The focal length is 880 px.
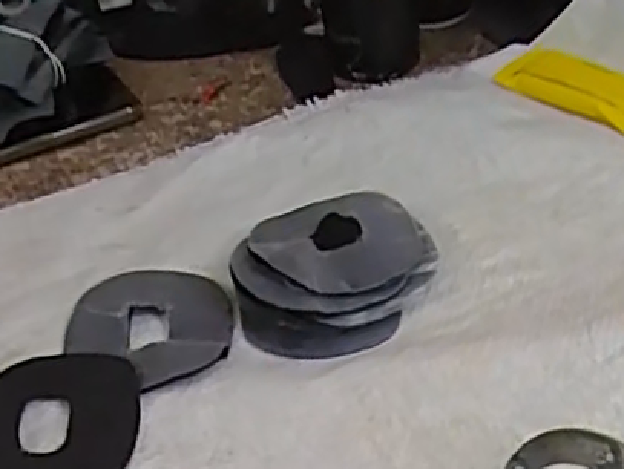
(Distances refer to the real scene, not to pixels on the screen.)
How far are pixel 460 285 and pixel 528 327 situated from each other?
5.0 centimetres

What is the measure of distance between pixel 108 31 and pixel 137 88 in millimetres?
83

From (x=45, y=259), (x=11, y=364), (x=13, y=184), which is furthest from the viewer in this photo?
(x=13, y=184)

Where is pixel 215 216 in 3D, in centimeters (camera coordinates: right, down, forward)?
(-5.3, -1.0, 48.4)

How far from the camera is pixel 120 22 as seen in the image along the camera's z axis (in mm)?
692

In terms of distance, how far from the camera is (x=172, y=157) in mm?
544

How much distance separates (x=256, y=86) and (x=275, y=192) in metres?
0.161

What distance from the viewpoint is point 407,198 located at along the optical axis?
0.488 meters

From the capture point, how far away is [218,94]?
0.619 m

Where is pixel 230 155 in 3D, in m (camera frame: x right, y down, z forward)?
(-0.049, -0.047, 0.531)

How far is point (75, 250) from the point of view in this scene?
0.476 metres

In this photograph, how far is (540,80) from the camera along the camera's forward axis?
578 mm

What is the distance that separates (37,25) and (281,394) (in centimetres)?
36.7

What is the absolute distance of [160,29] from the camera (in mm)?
681

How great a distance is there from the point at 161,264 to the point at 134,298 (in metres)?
0.030

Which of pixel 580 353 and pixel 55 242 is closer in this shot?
pixel 580 353

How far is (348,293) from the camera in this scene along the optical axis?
405mm

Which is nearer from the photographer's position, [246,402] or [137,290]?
[246,402]

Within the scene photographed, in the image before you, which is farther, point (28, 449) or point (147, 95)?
point (147, 95)

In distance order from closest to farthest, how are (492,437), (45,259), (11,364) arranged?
(492,437) < (11,364) < (45,259)

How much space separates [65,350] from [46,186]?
0.494 feet

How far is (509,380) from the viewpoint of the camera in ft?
1.200

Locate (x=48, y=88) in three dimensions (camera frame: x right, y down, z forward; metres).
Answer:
(-0.170, -0.094, 0.579)
